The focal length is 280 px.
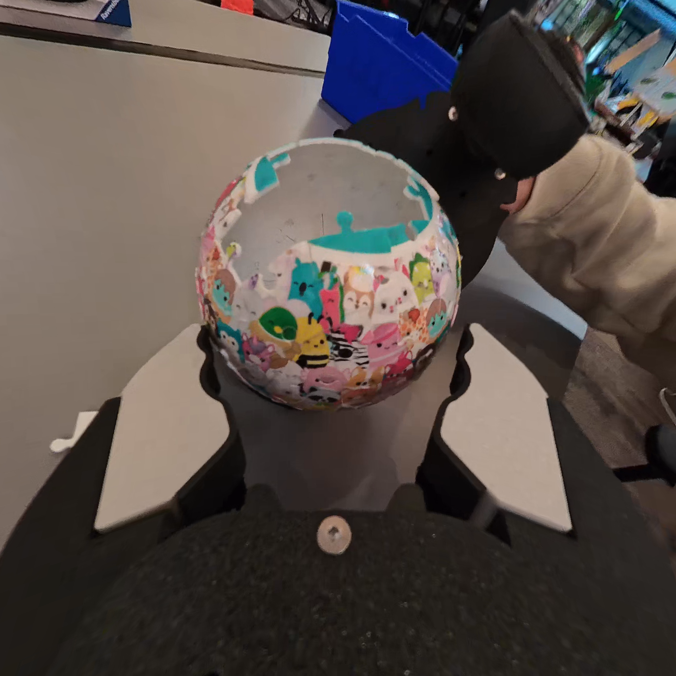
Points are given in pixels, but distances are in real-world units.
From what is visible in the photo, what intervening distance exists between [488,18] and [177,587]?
2292 millimetres

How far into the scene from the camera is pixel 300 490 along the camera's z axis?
0.529 feet

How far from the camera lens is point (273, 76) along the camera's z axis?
16.31 inches

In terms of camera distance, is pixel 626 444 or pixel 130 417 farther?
pixel 626 444

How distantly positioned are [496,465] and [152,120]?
374mm

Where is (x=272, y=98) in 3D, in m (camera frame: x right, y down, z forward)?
(-0.088, -0.321, 0.380)

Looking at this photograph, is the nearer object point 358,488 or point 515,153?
point 515,153

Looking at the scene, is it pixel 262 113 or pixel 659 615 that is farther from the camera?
pixel 262 113

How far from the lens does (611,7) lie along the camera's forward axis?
352.4cm

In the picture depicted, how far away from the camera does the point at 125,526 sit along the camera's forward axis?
54 mm

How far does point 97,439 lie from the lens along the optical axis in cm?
6.9

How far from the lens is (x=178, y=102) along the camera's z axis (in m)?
0.296

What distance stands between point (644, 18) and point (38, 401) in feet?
22.166

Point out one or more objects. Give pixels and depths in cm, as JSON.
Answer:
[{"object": "table", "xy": [92, 219], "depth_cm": 19.4}, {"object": "ball", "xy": [329, 278], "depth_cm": 8.7}]

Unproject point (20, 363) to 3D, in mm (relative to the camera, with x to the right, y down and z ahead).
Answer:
(-158, 13, 141)

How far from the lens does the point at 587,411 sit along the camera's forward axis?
4.787 feet

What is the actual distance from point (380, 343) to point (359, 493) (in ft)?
0.393

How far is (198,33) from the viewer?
0.390 meters
